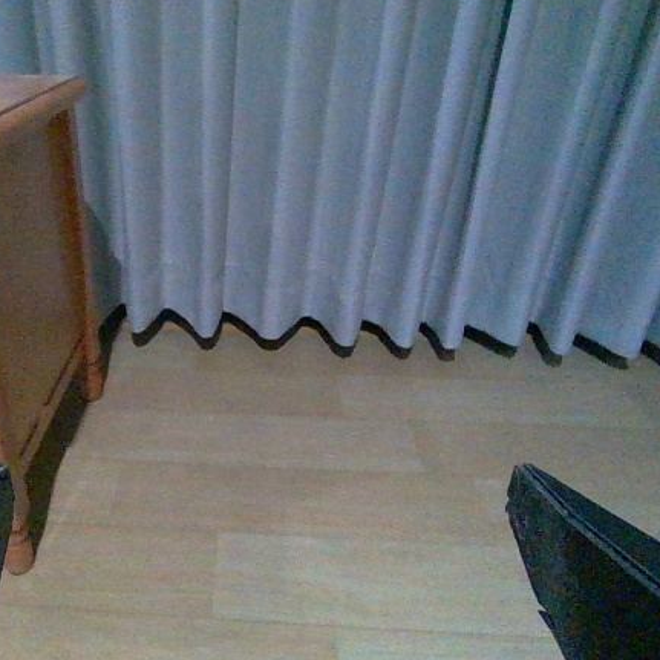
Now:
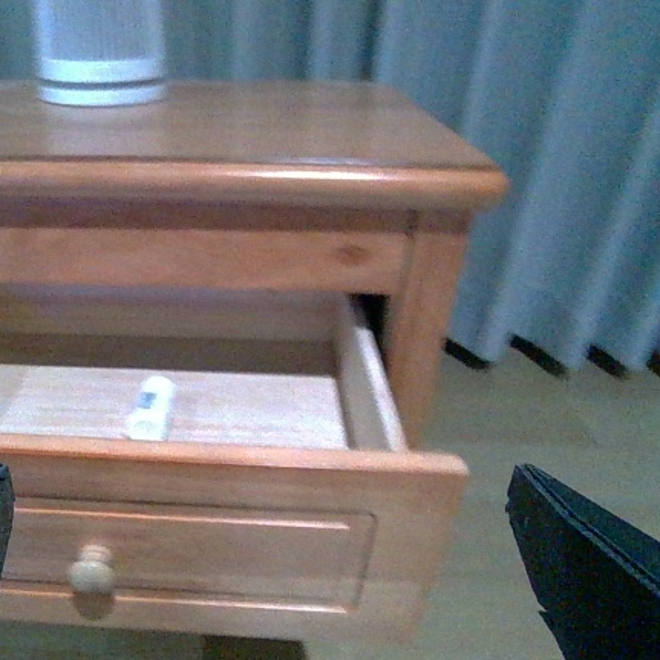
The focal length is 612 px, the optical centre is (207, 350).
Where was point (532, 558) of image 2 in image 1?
on the gripper
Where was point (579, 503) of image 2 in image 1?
on the gripper
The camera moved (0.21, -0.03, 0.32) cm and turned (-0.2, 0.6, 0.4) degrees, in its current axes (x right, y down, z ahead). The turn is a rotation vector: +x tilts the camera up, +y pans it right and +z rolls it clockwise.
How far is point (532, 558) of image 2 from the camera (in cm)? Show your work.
In image 1: it moves with the camera, so can't triangulate
Estimated depth ≈ 9.4 cm
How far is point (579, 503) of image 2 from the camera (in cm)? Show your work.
In image 1: it moves with the camera, so can't triangulate
Estimated depth ≈ 8.7 cm
